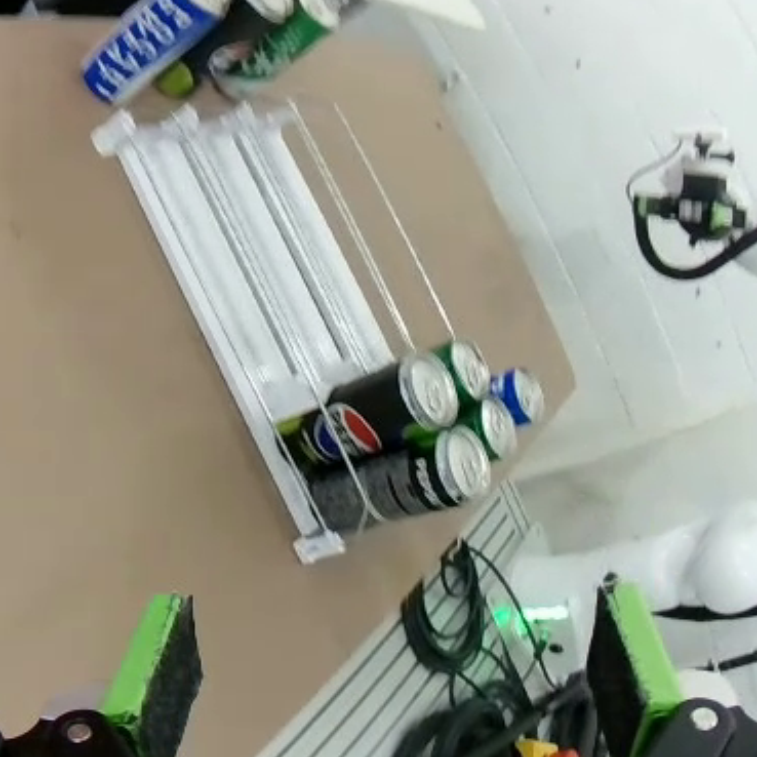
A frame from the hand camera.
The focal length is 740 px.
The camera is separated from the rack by 63.4 centimeters.
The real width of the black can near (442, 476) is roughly 4.6 centimeters.
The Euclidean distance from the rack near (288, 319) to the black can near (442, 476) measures 21.2 centimeters.
